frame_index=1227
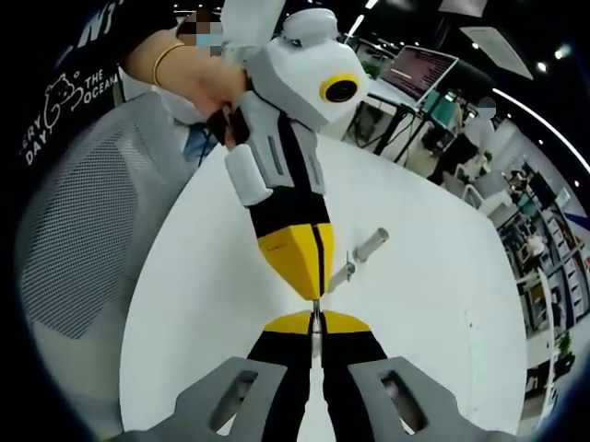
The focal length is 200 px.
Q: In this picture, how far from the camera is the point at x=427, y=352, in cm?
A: 21.6
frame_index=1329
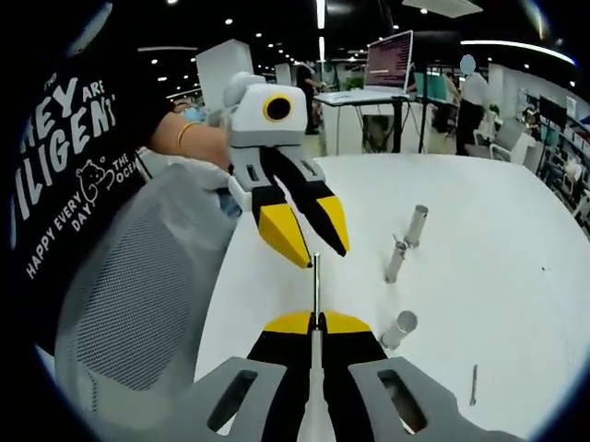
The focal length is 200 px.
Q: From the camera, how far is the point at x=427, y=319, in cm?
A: 17.6
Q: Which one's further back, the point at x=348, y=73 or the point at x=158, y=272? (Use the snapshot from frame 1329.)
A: point at x=348, y=73
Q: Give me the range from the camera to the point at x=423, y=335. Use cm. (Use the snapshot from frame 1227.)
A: 23.3
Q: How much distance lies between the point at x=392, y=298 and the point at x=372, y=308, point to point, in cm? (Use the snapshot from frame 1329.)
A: 2.7
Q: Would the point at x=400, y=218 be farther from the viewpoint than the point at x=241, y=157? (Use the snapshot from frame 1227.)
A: Yes.
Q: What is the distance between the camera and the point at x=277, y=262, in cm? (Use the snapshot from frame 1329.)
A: 27.3
